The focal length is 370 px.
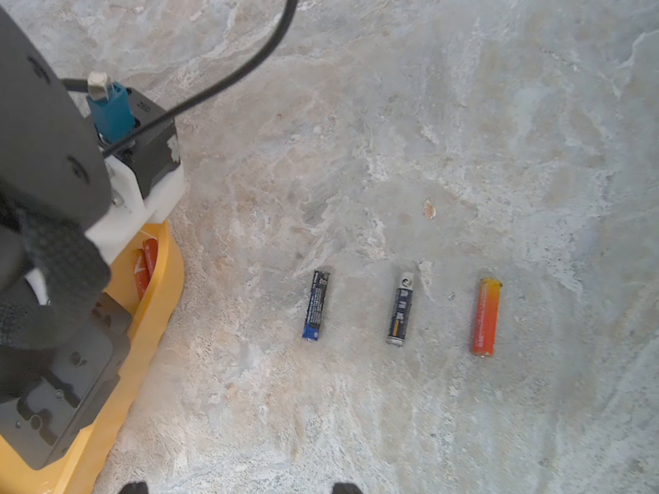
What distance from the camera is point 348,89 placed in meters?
0.295

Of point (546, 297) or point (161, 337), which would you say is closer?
point (161, 337)

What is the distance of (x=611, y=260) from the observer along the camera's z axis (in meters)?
0.264

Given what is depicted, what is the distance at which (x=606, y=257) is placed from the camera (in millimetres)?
264

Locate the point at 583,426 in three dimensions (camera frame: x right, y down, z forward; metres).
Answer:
(0.136, 0.094, 0.236)

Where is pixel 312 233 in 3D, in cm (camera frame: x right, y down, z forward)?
(-1.5, -0.7, 26.2)

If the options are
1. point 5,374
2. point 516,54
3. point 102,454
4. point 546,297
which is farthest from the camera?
point 516,54

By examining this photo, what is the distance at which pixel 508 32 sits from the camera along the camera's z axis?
0.308 meters

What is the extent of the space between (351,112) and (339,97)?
0.015 m

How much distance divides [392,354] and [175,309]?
14.8 cm

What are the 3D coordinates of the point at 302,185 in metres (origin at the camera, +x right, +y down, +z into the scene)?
(-0.022, -0.040, 0.272)

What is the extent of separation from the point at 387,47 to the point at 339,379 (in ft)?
0.744

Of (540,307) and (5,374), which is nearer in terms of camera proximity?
(5,374)

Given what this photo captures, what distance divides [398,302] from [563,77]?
0.179 m

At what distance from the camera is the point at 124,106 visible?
14.1 cm

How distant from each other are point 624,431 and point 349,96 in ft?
0.820

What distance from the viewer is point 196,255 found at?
0.834 feet

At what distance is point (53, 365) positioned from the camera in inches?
5.32

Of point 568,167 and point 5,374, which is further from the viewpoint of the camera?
point 568,167

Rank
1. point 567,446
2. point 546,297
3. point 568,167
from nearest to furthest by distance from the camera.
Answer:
point 567,446 < point 546,297 < point 568,167

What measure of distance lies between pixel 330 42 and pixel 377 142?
3.44 inches

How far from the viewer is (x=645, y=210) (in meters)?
0.273

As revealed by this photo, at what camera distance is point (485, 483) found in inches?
8.80
